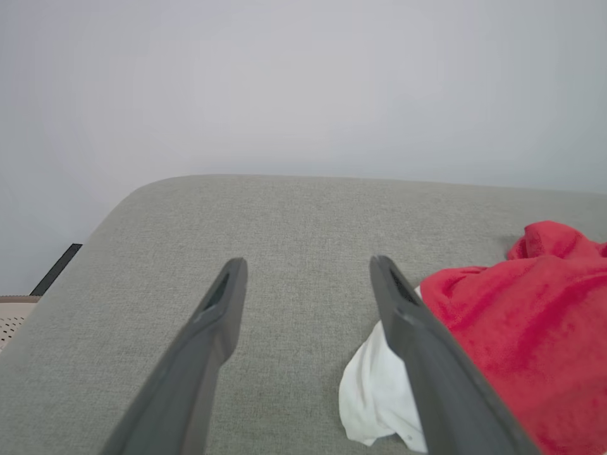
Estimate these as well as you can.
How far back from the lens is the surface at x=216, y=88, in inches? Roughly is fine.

It's about 19 inches away.

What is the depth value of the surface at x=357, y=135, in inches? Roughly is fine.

Somewhere near 21 inches.

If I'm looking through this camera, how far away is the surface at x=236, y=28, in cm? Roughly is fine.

The depth is 43 centimetres.

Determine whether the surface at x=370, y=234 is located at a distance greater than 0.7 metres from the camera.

No.

